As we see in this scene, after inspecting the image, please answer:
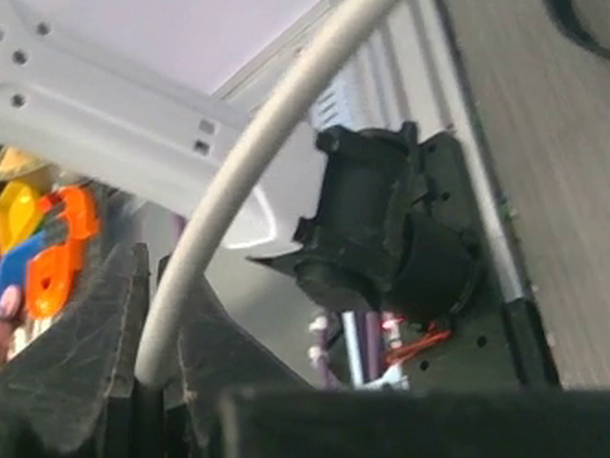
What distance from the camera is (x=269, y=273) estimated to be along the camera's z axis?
2.113 feet

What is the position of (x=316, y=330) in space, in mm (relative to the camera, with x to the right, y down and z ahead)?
(6, 70, 573)

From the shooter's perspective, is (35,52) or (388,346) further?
(388,346)

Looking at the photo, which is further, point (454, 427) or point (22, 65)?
point (22, 65)

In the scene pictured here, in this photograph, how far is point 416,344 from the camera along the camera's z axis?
501 mm

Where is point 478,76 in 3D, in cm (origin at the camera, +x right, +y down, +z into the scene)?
(11.5, -10.4, 55.9)

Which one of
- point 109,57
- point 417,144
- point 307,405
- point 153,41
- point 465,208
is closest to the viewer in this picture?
point 307,405

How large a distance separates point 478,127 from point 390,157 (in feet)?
0.476

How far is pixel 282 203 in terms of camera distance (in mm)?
379

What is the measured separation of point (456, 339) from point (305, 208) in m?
0.148

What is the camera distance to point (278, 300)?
62.2 cm

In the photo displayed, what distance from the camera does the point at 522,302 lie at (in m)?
0.474

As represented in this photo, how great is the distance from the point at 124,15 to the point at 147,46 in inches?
1.77

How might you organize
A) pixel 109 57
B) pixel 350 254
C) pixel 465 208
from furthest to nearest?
1. pixel 465 208
2. pixel 350 254
3. pixel 109 57

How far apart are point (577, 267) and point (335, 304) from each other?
0.435 ft

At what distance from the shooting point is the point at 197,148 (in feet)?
1.175

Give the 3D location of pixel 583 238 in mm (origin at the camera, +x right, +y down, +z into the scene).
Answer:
(148, 4, 464)

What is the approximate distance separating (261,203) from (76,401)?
299 millimetres

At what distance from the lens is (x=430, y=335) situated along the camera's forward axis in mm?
493

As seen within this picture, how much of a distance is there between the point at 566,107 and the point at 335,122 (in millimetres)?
190

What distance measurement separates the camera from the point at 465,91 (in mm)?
565

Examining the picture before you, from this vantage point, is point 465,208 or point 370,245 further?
point 465,208

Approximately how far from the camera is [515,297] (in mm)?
478
